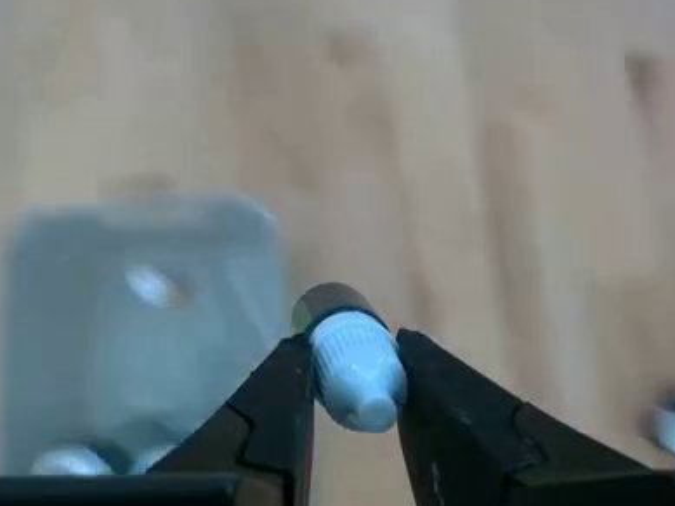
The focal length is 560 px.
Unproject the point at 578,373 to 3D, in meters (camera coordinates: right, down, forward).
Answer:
(0.131, 0.066, 0.316)

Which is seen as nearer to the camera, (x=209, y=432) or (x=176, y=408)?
(x=209, y=432)

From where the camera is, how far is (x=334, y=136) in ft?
1.120

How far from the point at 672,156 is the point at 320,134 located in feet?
0.658

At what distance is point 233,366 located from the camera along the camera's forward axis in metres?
0.324

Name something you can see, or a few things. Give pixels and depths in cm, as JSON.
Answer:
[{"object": "tray", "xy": [144, 305], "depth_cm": 33.1}]

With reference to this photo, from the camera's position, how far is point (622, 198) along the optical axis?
0.328m

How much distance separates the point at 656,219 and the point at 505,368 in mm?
119

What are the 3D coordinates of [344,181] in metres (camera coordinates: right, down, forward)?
(0.003, -0.043, 0.337)

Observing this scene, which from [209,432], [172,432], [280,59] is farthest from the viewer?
[280,59]

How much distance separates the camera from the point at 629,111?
13.17 inches

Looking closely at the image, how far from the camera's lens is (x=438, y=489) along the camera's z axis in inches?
3.19

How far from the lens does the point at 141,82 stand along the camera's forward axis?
13.87 inches

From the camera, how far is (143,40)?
0.356 meters

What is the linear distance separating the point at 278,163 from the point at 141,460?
0.182 metres

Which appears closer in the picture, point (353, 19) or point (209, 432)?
point (209, 432)

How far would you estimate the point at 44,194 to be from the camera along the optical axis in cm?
34.5

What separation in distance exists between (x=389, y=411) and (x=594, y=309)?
26.8 cm
